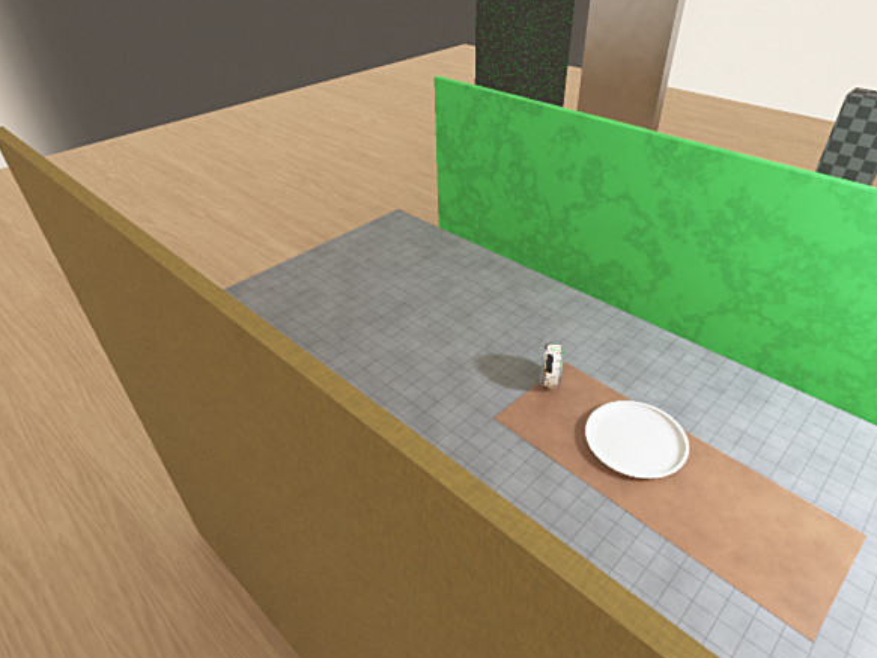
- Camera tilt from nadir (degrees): 52
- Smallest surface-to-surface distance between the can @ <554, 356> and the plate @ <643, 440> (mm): 79
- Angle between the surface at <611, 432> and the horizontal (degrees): 0
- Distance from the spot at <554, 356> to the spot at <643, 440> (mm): 214
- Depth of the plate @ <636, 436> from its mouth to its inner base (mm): 11
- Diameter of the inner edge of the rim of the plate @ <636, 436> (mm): 165
